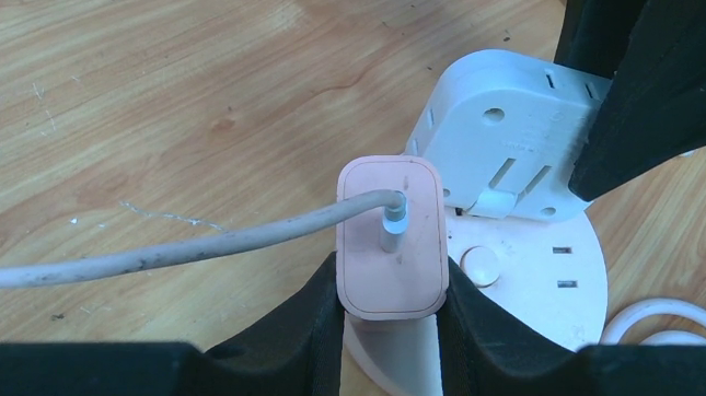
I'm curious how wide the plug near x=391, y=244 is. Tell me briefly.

Measured across, the plug near x=391, y=244 comes to 2.6 centimeters.

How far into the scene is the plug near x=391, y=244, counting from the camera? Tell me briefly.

The plug near x=391, y=244 appears at a camera distance of 11.1 centimeters.

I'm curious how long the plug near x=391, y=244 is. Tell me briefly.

The object referred to as the plug near x=391, y=244 is roughly 4.1 centimeters long.

